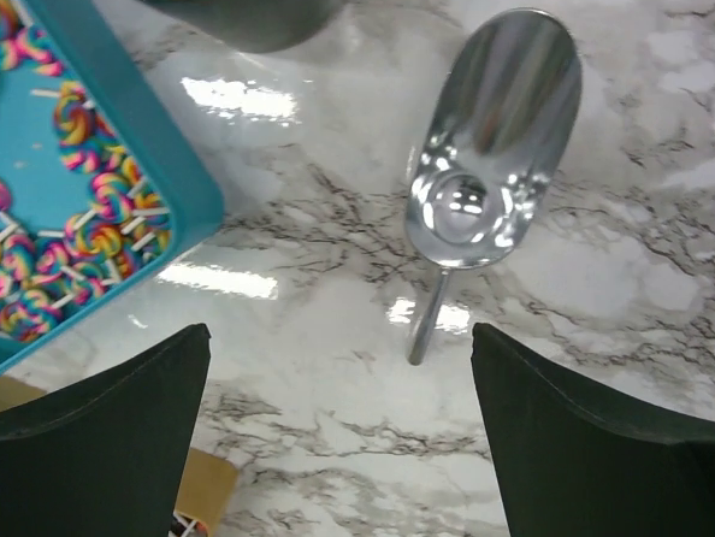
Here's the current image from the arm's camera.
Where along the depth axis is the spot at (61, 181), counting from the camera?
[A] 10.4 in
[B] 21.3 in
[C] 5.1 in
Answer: A
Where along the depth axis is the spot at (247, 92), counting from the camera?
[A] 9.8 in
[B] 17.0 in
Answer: A
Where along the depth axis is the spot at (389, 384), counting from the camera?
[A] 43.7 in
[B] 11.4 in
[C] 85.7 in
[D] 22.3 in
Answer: B
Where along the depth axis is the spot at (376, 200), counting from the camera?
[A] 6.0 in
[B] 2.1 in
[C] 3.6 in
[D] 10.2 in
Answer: D
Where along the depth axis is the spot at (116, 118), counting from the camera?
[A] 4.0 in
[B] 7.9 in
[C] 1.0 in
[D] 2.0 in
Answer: B
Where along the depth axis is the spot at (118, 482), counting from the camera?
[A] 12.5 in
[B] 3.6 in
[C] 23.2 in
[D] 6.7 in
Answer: B
